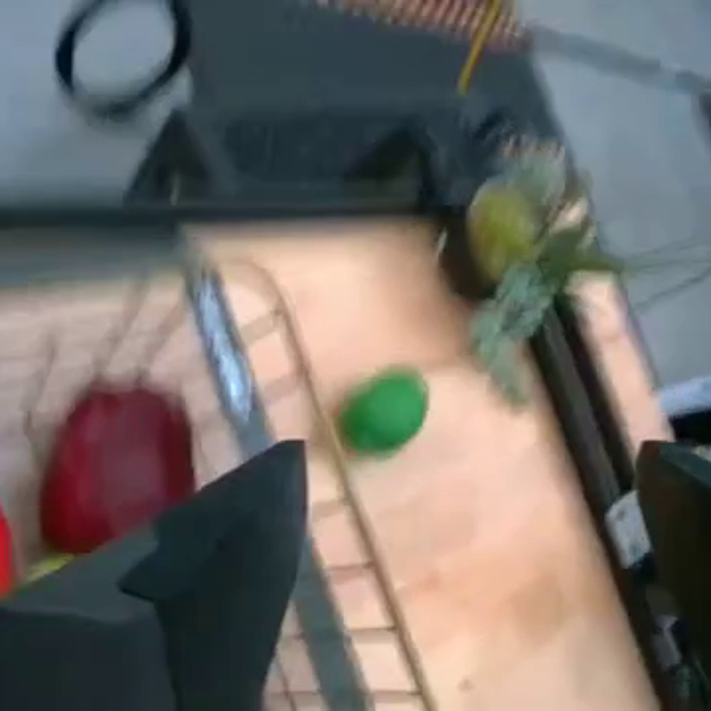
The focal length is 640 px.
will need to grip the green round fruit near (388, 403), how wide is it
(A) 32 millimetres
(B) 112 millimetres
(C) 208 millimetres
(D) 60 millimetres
D
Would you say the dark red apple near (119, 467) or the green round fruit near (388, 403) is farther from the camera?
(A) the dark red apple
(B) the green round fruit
B
